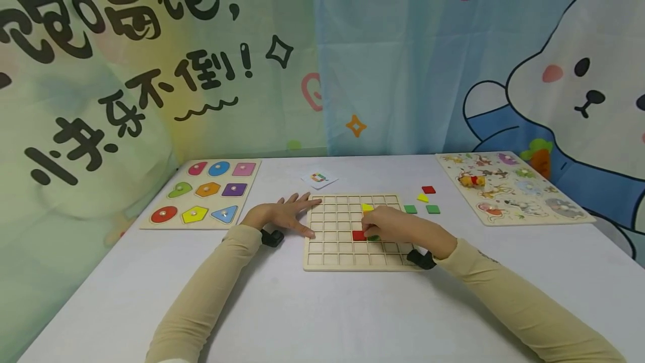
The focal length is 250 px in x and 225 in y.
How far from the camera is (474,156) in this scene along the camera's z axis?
0.714 meters

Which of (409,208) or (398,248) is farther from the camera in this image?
(409,208)

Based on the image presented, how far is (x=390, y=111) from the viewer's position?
66.4cm

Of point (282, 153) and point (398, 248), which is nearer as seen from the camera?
point (398, 248)

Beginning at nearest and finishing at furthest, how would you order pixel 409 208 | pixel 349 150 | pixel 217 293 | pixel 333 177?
pixel 217 293, pixel 409 208, pixel 333 177, pixel 349 150

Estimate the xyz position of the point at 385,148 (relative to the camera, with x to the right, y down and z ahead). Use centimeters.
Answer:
(21.8, -11.2, 75.2)

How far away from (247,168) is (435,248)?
1.751ft

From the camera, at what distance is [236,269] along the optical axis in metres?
0.410

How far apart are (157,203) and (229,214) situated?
0.197 metres

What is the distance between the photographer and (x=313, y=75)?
65.1cm

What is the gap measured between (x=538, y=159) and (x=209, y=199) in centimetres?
88.2

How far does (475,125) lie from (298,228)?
1.997 feet

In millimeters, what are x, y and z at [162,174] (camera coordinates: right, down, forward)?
(-403, -22, 664)

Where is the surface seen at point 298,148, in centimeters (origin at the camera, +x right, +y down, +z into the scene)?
(-4.9, -11.9, 79.3)

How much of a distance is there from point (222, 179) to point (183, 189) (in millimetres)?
101

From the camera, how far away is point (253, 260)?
0.474 metres

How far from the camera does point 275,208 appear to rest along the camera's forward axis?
0.483 m

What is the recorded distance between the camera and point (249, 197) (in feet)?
2.056

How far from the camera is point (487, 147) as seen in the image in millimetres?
746

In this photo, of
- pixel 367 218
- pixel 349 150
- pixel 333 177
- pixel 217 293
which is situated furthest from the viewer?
pixel 349 150

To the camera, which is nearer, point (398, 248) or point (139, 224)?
point (398, 248)

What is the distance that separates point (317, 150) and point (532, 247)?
57.4 cm

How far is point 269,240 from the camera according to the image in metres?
0.481
